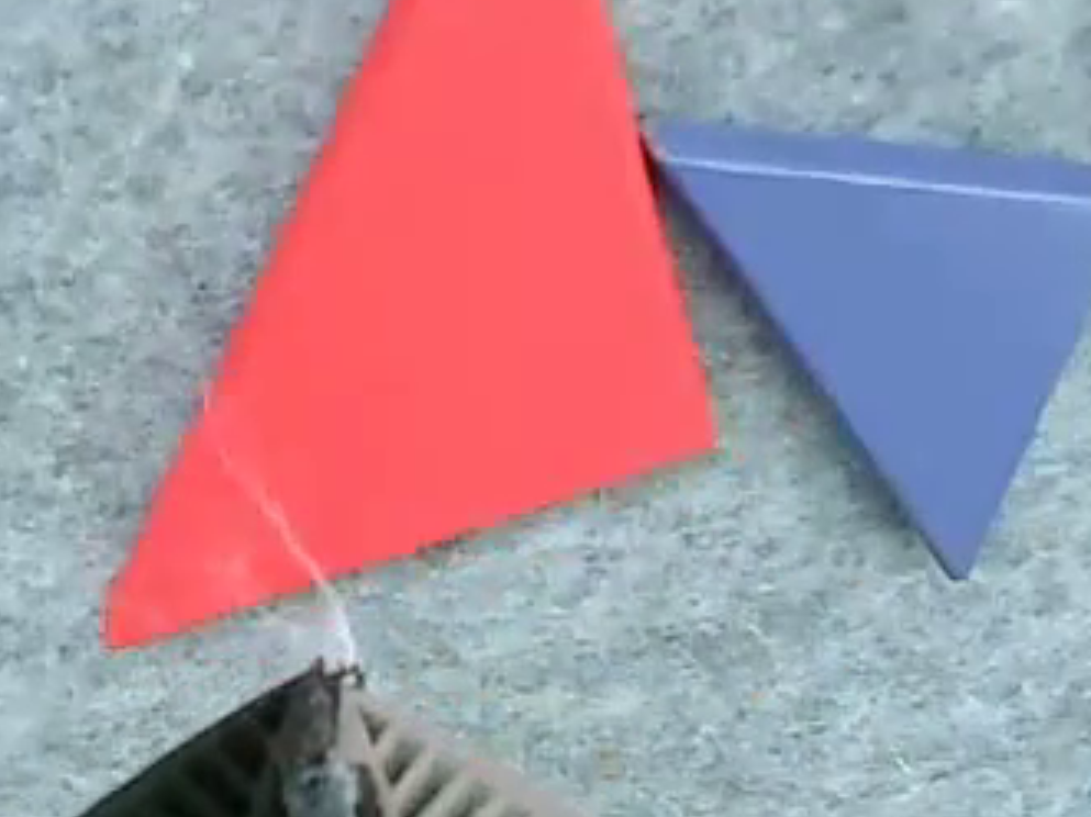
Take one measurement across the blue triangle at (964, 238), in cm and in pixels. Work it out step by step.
Actual size ≈ 3.1 cm
Edge pixels: (796, 362), (1066, 163)
Size in the image = √((1066 − 796)² + (362 − 163)²) = 335 px
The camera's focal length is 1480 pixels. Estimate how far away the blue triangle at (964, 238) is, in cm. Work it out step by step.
Distance from the camera = focal length × actual size ÷ size in the image = 1480 × 3.1 ÷ 335 = 13.7 cm
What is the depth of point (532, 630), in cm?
17.6
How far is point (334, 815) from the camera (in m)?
0.120
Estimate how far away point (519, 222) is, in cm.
13.6
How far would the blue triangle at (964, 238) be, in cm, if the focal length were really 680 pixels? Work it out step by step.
Distance from the camera = focal length × actual size ÷ size in the image = 680 × 3.1 ÷ 335 = 6.3 cm
